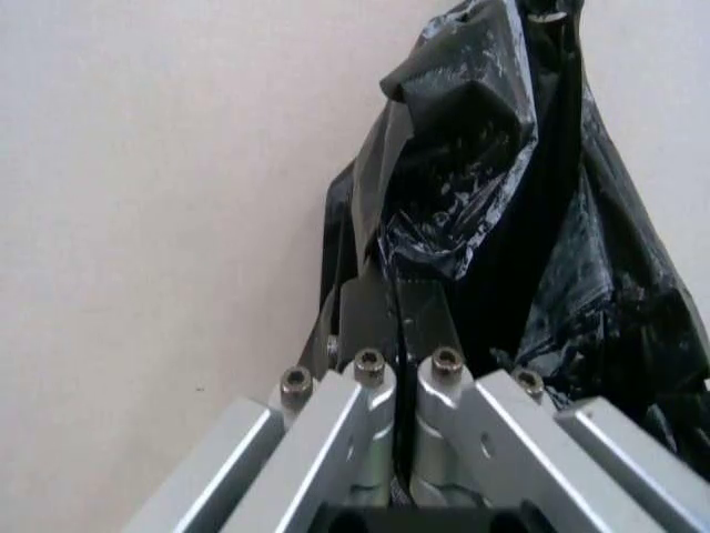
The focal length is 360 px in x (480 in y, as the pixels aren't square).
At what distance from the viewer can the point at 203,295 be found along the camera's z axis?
0.29 m

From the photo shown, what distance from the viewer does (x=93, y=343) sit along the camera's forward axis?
0.29m

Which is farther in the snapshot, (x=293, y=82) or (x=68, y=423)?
(x=68, y=423)

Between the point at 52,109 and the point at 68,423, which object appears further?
the point at 68,423

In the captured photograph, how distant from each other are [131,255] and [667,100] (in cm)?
46.5

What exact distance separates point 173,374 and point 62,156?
151 millimetres

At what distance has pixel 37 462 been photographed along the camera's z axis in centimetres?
31.5

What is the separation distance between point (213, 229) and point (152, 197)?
4.5cm

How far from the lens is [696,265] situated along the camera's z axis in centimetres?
39.8

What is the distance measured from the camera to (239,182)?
0.874 feet

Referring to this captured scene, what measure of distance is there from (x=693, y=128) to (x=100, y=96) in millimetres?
495

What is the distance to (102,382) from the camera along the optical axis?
30.1 centimetres

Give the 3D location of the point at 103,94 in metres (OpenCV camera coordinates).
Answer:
(-0.161, -0.084, 0.230)

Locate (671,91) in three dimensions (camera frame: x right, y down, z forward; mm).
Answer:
(285, -118, 317)

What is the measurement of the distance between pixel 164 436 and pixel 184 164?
7.77 inches

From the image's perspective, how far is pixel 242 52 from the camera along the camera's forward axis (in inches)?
9.37

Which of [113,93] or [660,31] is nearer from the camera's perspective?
[113,93]

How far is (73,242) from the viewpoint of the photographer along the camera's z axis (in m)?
0.26

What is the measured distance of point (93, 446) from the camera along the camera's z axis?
321mm

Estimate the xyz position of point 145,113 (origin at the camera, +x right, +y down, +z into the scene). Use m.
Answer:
(-0.138, -0.078, 0.239)

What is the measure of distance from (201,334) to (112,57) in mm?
164
